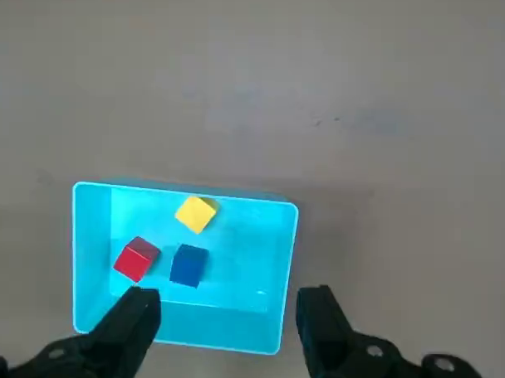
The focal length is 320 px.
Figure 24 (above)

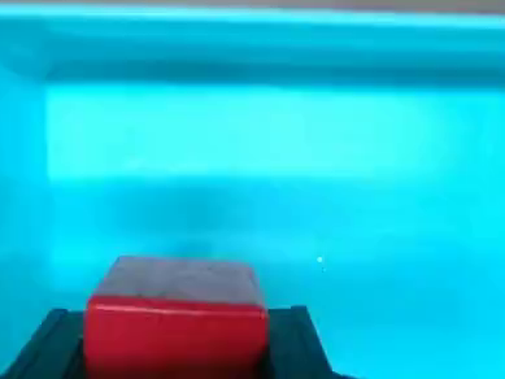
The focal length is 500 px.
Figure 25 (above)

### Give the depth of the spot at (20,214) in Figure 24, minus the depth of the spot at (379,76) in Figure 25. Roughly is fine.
29 centimetres

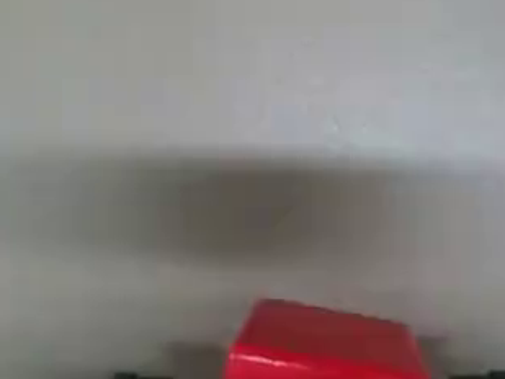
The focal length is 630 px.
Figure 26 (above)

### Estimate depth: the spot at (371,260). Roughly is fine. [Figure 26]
19 centimetres

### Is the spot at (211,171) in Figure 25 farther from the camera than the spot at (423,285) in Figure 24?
no

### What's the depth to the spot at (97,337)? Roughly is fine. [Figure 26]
20 centimetres

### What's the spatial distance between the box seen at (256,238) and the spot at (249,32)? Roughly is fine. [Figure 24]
33 centimetres

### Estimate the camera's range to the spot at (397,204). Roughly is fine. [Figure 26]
19 centimetres

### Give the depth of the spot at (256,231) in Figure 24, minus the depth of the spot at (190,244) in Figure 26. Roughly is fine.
36 centimetres

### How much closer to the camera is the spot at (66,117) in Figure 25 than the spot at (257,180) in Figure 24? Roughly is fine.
28 centimetres

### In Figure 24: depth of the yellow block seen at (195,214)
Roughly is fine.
50 centimetres

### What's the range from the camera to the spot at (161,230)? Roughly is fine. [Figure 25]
27 centimetres

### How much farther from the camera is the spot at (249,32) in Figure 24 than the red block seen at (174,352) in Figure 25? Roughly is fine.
38 centimetres

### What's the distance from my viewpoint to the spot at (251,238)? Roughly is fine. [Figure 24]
55 centimetres

